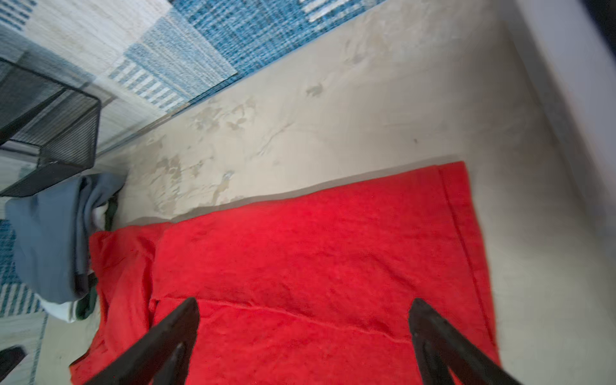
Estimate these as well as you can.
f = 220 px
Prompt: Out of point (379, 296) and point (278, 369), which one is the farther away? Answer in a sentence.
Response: Point (278, 369) is the more distant one.

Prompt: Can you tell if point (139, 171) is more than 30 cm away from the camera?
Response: Yep

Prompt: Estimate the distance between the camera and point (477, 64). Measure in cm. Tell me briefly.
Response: Roughly 18.3 cm.

